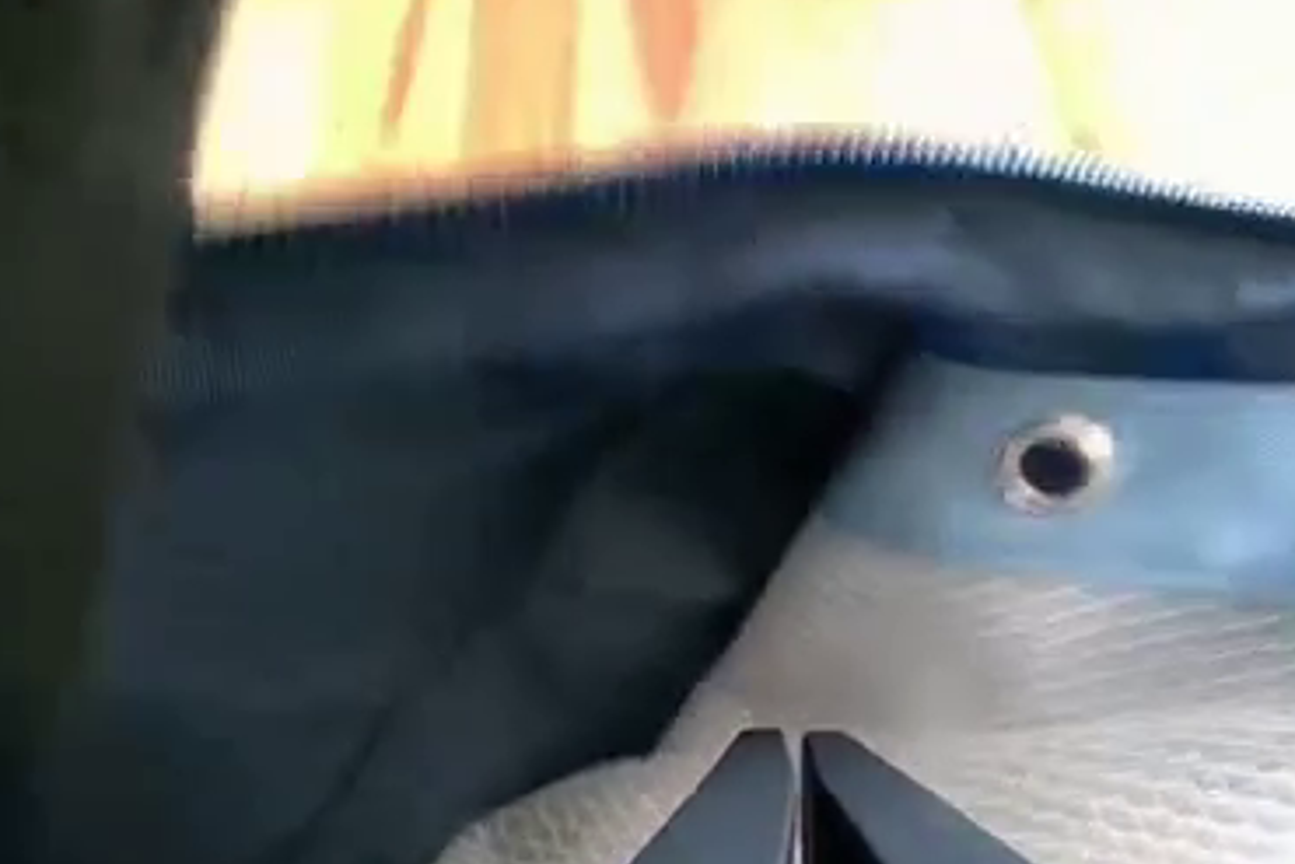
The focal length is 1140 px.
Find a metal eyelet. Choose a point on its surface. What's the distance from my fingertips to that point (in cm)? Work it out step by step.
Where the fingertips would meet: pixel (807, 782), depth ≈ 10.9 cm
Metal eyelet: pixel (1058, 459), depth ≈ 12.8 cm
Forward = object depth − fingertip depth = 12.8 − 10.9 = 1.9 cm
Right of the fingertips ≈ 3.0 cm
Down from the fingertips ≈ -3.3 cm
Straight-line distance = √(forward² + right² + down²) = √(1.9² + 3.0² + (-3.3)²) = 4.8 cm
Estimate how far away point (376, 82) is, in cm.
34.1
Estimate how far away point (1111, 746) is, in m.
0.118
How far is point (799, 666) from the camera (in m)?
0.135
